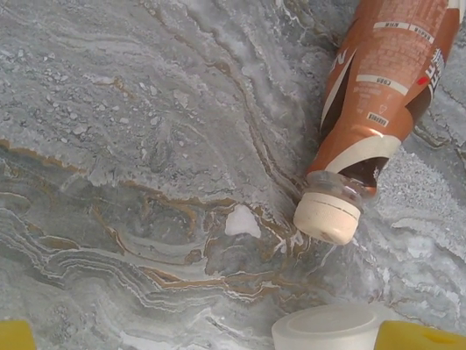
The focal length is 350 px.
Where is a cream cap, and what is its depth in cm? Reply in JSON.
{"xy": [326, 217], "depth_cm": 17.3}
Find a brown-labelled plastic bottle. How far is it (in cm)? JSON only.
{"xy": [393, 52], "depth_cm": 17.4}
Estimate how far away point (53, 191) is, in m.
0.160
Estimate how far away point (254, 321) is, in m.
0.183
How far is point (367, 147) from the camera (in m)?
0.175
